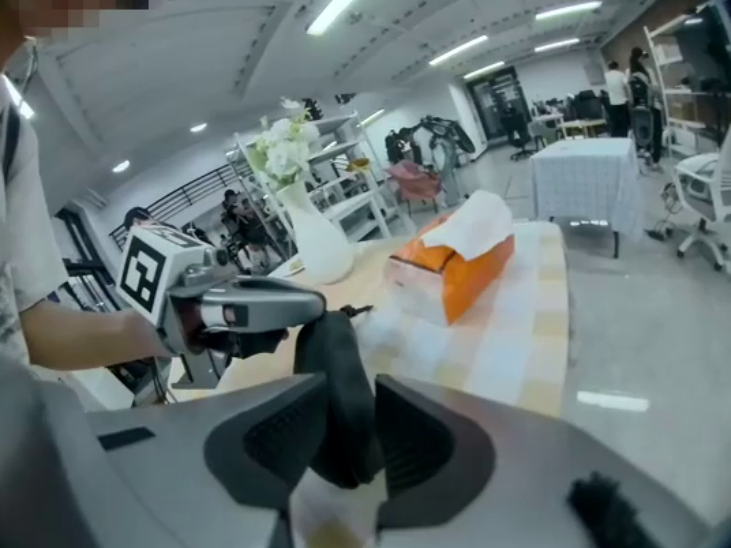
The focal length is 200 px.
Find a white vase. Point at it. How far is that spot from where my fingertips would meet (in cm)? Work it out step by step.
Where the fingertips would meet: at (342, 369), depth ≈ 10.7 cm
White vase: at (326, 252), depth ≈ 38.0 cm
Ahead = object depth - fingertip depth = 38.0 - 10.7 = 27.3 cm
Right of the fingertips ≈ -4.7 cm
Down from the fingertips ≈ -9.1 cm
Straight-line distance = √(ahead² + right² + down²) = √(27.3² + (-4.7)² + (-9.1)²) = 29.2 cm
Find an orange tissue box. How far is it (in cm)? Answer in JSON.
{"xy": [431, 282], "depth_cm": 18.1}
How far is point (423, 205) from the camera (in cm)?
327.1
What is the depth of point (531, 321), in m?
0.15
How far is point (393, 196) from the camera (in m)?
3.37
